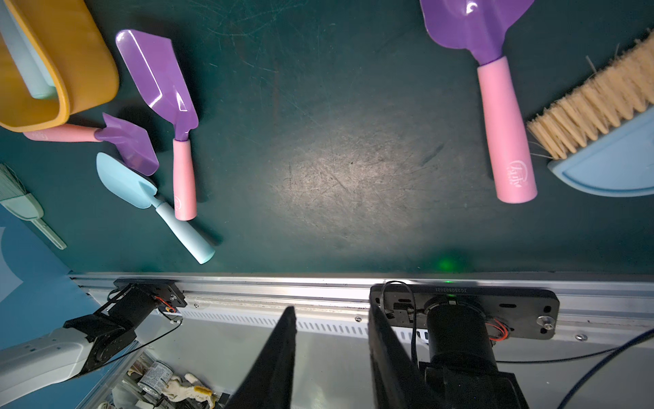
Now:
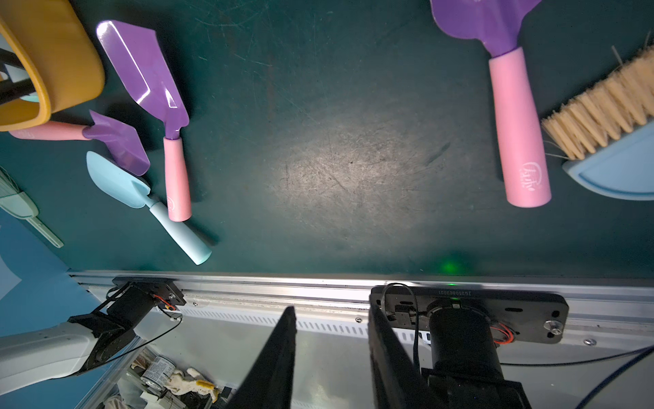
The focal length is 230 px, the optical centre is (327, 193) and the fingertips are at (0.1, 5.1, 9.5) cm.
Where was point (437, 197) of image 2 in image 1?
[432, 195]
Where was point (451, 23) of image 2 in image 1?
[443, 35]
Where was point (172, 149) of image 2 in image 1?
[181, 150]
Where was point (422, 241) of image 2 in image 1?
[419, 239]
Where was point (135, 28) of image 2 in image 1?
[153, 37]
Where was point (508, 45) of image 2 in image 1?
[493, 54]
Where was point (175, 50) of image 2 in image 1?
[188, 57]
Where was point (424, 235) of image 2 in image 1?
[421, 233]
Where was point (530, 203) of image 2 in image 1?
[517, 199]
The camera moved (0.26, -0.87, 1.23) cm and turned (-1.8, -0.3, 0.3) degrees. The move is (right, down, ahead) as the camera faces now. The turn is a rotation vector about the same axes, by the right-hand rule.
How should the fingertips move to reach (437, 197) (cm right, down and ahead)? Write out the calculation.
Match in image 1: (432, 195)
Lens distortion: small, but non-square pixels can throw off triangulation
Estimated depth ~ 21.5 cm
Right of the camera = (x - centre x) * depth / focal length = (437 - 327) * 21.5 / 230 = 10.3 cm
Down from the camera = (y - centre y) * depth / focal length = (197 - 193) * 21.5 / 230 = 0.4 cm
From the fingertips = (right, down, depth) - fingertips = (10.3, 0.4, 21.5) - (0.1, 5.1, 9.5) = (10.2, -4.7, 12.0) cm
Between the fingers? no
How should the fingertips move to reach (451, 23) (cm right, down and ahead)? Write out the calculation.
Match in image 1: (443, 35)
Lens distortion: small
Corrected for the turn = (443, 35) rotated by (1.8, 0.3, -0.3) degrees = (446, 23)
Disparity in x = 446 - 451 = -5 px, too small to triangulate
Estimated depth ~ 14.4 cm
Right of the camera ~ 7.8 cm
Down from the camera ~ -9.9 cm
From the fingertips = (right, down, depth) - fingertips = (7.8, -9.9, 14.4) - (0.1, 5.1, 9.5) = (7.7, -15.0, 4.9) cm
Between the fingers? no
